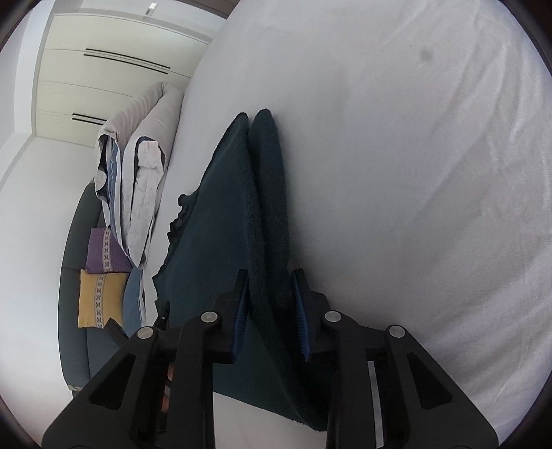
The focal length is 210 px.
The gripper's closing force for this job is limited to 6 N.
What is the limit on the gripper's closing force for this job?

The closing force is limited to 6 N.

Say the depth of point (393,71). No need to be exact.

approximately 8 cm

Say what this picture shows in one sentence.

A black gripper is at a folded piece of dark green fabric on a white surface, with a dark sofa holding yellow and purple cushions in the background.

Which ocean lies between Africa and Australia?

The Indian Ocean lies between Africa and Australia.

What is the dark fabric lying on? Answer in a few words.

A white, cloth-like surface

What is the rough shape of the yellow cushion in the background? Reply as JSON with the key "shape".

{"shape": "square"}

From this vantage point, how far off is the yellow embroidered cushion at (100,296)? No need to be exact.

approximately 99 cm

